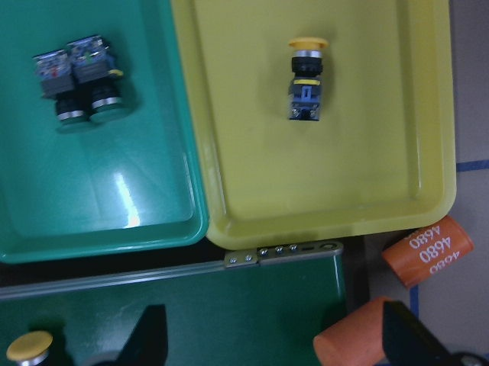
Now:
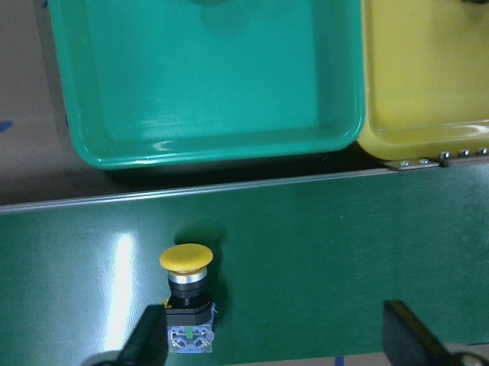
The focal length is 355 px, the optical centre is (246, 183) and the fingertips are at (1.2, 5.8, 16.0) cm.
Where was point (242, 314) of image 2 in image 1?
out of view
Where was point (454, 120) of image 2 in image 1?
[293, 212]
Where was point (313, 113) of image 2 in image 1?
[176, 211]
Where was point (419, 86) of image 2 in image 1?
[263, 184]
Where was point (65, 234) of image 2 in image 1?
out of view
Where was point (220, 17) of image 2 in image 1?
[93, 138]
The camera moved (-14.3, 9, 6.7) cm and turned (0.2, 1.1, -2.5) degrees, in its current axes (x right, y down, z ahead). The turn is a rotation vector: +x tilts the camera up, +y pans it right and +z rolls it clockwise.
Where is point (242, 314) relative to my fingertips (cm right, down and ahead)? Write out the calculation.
Same point in image 1: out of view, so can't triangulate
Depth by eye: about 28.7 cm
Right of the camera = (x - centre x) * depth / focal length = (242 - 246) * 28.7 / 355 = -0.3 cm
Down from the camera = (y - centre y) * depth / focal length = (314 - 183) * 28.7 / 355 = 10.6 cm
Offset = (right, down, depth) - fingertips = (-0.3, 10.6, 28.7) - (1.2, 5.8, 16.0) = (-1.5, 4.8, 12.7) cm
Would the fingertips close on that exact spot? no
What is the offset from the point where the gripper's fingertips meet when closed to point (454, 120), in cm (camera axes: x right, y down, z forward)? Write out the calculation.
Same point in image 1: (293, 212)
Lens distortion: small
Without the rotation = (293, 212) rotated by (-0.2, -1.1, 2.5) degrees = (285, 215)
Shift in x = 285 - 454 = -169 px
Pixels from centre = 285 - 246 = 39 px
Depth = (focal length * move right - pixels from centre * move ahead) / shift = (355 * (-14.3) - 39 * 6.7) / (-169) = (-5076.5 - 261.3) / (-169) = -5337.8 / (-169) = 31.6 cm
Right of the camera = (x - centre x) * depth / focal length = (454 - 246) * 31.6 / 355 = 18.5 cm
Down from the camera = (y - centre y) * depth / focal length = (120 - 183) * 31.6 / 355 = -5.6 cm
Offset = (right, down, depth) - fingertips = (18.5, -5.6, 31.6) - (1.2, 5.8, 16.0) = (17.3, -11.4, 15.6) cm
Would the fingertips close on that exact spot? no
